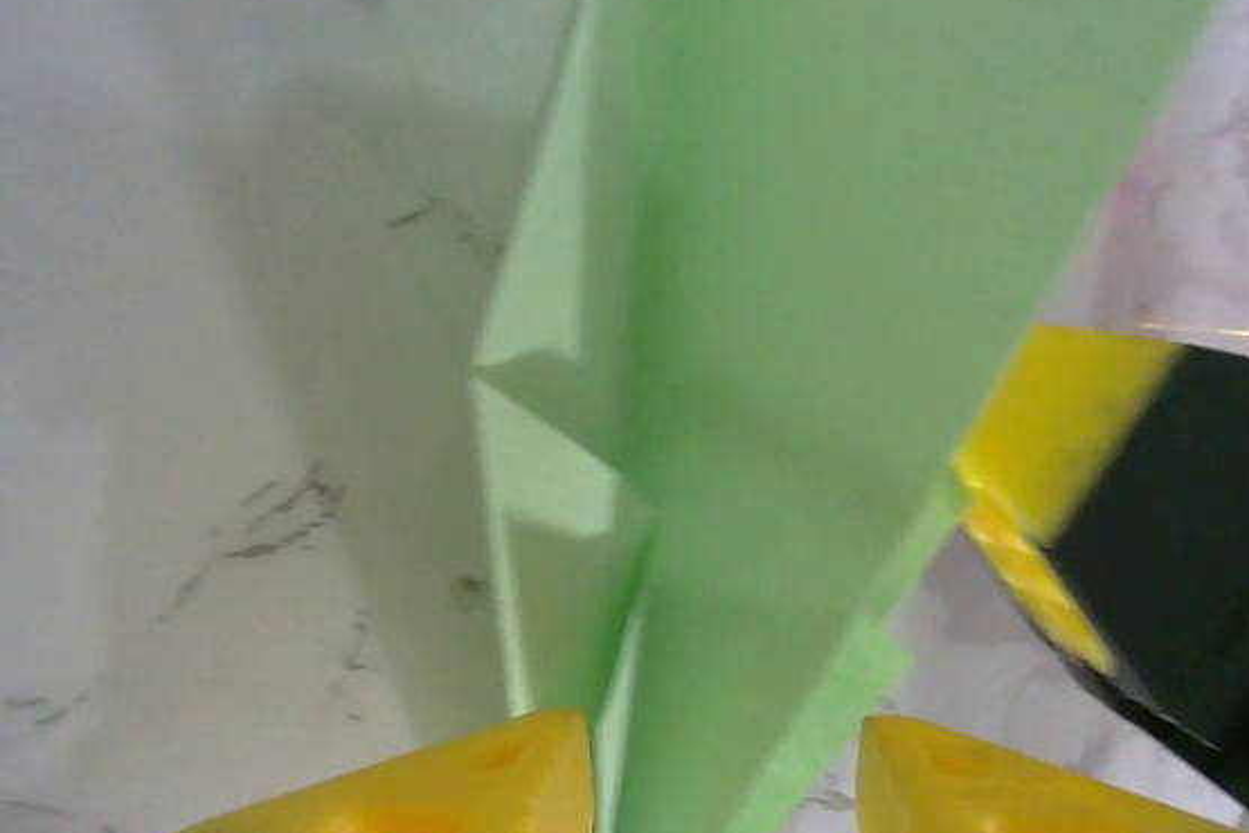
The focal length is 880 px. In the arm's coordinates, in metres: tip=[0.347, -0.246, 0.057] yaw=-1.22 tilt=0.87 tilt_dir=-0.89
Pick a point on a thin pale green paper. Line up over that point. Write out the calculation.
Thin pale green paper: pixel (822, 172)
Spot straight below the gripper: (557, 671)
Gap right in the picture ≈ 0.027 m
Gap up in the picture ≈ 0.062 m
Picture right, in the arm's axes = (cos(yaw), sin(yaw)) = (cos(-1.22), sin(-1.22)) = (0.344, -0.939)
Picture up, in the arm's axes = (-sin(yaw), cos(yaw)) = (0.939, 0.344)
Move = gap right · picture right + gap up · picture up = 0.027 · (0.344, -0.939) + 0.062 · (0.939, 0.344) = (0.068, -0.004) m
New position = tip + move = (0.347, -0.246) + (0.068, -0.004) = (0.415, -0.250) m
Length of the move = √(0.068² + (-0.004)²) = 0.068 m
Lined up already (within 0.02 m)? 0.068 ≥ 0.02, so no
